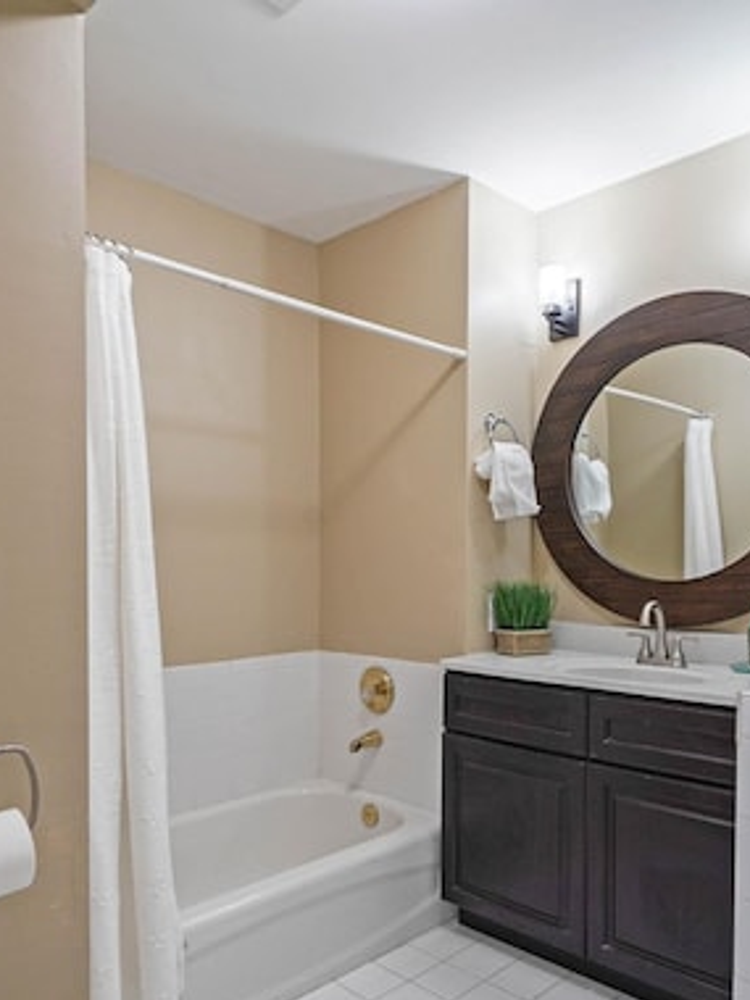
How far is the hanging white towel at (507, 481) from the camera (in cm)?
265.0
